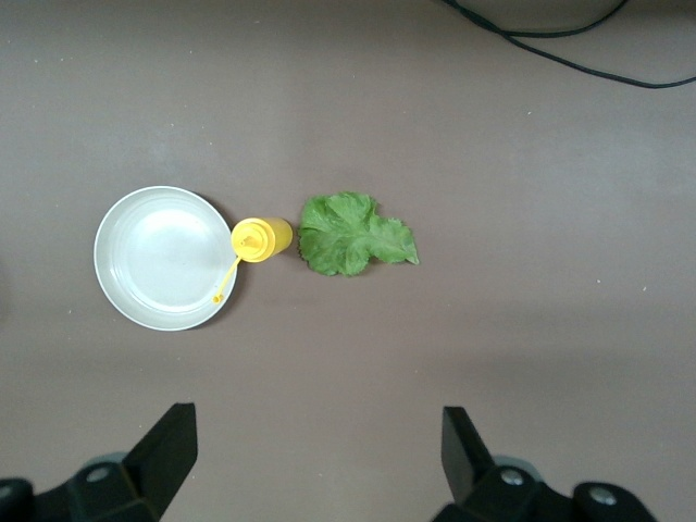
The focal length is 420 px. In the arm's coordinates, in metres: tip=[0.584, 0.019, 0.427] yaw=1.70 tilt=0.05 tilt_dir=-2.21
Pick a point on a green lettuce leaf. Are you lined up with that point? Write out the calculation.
Green lettuce leaf: pixel (344, 233)
Spot straight below the gripper: (351, 281)
Offset right in the image ≈ -0.008 m
Offset up in the image ≈ 0.067 m
Image right, in the arm's axes = (cos(yaw), sin(yaw)) = (cos(1.70), sin(1.70)) = (-0.129, 0.992)
Image up, in the arm's axes = (-sin(yaw), cos(yaw)) = (-0.992, -0.129)
Move = offset right × image right + offset up × image up = -0.008 × (-0.129, 0.992) + 0.067 × (-0.992, -0.129) = (-0.065, -0.017) m
Goal = tip + move = (0.584, 0.019) + (-0.065, -0.017) = (0.519, 0.002) m
Distance to move = √((-0.065)² + (-0.017)²) = 0.067 m
Lined up (within 0.02 m)? 0.067 ≥ 0.02, so no
